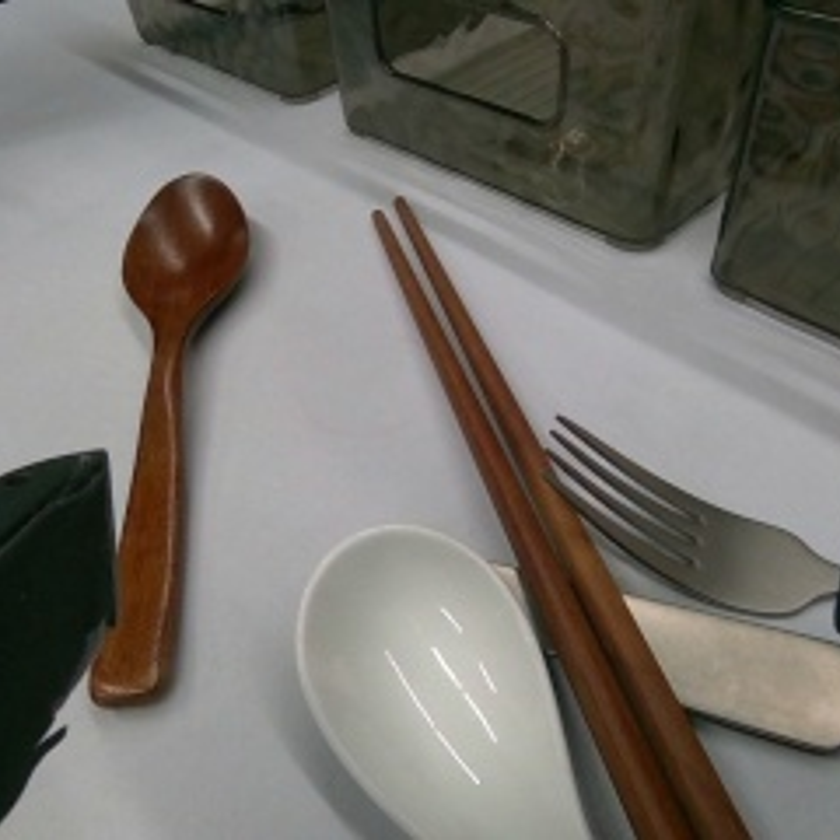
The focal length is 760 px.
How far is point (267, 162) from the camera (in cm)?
30.4
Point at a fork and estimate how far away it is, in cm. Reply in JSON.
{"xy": [740, 565], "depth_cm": 15.7}
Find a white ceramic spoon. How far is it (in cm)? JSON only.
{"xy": [428, 687], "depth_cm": 13.3}
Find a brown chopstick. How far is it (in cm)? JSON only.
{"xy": [663, 722], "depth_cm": 12.6}
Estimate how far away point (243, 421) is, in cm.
20.5
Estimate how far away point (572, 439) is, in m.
0.188
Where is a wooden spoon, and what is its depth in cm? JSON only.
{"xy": [190, 236], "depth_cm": 23.9}
